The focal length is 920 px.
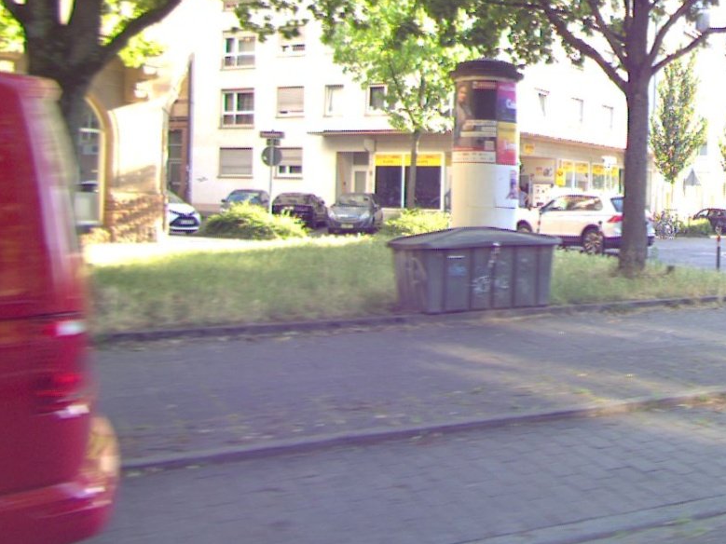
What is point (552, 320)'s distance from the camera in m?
9.48

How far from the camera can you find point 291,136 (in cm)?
4412

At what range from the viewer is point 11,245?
132 inches

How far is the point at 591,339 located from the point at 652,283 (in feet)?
10.1

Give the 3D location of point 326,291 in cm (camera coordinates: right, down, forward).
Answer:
(-35, 19, 1023)

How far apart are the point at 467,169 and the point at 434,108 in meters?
15.3

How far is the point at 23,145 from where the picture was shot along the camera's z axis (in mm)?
3432

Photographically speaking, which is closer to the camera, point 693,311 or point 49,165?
point 49,165

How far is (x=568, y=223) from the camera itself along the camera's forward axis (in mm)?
24031

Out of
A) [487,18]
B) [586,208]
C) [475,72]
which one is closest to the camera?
[487,18]

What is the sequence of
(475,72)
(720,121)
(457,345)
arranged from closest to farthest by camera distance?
(457,345)
(475,72)
(720,121)

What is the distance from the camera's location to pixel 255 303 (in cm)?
988

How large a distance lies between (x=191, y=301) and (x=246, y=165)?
36374 mm

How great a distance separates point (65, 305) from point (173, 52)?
22227 mm

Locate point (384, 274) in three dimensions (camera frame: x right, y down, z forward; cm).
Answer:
(31, 3, 1249)

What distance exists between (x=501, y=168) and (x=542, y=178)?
912 inches

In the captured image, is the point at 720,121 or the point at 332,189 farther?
the point at 720,121

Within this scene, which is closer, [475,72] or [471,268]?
[471,268]

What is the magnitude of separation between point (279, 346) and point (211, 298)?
218 centimetres

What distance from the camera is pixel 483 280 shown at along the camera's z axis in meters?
9.94

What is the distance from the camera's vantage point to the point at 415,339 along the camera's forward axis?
8.58 metres

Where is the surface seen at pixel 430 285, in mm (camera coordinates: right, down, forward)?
(716, 136, 9761)

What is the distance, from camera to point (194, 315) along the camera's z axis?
9.26m
